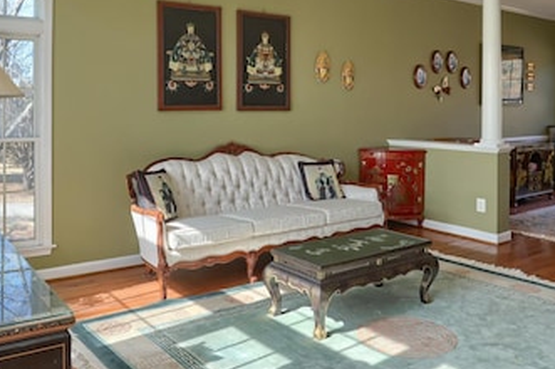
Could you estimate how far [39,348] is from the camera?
1.55m

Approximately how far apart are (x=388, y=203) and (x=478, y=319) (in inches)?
99.1

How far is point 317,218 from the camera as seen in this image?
4.43 m

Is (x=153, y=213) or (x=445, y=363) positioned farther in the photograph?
(x=153, y=213)

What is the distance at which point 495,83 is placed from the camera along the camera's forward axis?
541cm

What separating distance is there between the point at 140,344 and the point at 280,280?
0.86 m

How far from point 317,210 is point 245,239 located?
72 centimetres

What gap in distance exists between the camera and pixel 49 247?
13.6 ft

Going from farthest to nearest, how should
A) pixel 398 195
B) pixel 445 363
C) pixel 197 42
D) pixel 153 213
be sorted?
pixel 398 195 → pixel 197 42 → pixel 153 213 → pixel 445 363

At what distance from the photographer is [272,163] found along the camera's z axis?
4988 millimetres

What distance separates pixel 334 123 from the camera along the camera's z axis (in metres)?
5.84

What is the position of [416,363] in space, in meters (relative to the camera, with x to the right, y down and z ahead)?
(0.68, 0.86, 2.85)

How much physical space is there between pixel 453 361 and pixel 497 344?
357 millimetres

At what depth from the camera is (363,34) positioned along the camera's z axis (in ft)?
19.6

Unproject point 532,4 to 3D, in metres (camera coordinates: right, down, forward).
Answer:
(3.56, -2.53, 7.51)

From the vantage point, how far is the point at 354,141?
606cm

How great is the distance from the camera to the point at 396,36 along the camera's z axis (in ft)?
20.8

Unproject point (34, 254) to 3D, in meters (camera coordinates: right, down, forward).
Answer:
(-1.77, 0.49, 4.11)

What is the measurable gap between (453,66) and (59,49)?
16.4 ft

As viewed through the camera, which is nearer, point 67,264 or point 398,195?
point 67,264

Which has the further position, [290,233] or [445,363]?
[290,233]

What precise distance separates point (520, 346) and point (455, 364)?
0.47m

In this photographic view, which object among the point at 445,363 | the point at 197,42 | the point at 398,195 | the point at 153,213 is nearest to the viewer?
the point at 445,363
